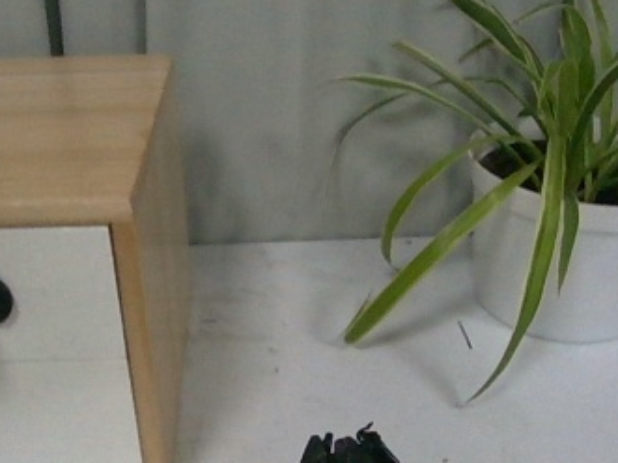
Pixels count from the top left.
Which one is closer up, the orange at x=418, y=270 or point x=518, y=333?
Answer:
I can't spot any orange.
Where in the image do you see any drawer, and how far from the camera (in cm)?
Answer:
x=66, y=267, 34.5 centimetres
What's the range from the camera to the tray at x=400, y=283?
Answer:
I don't see the tray anywhere in the frame.
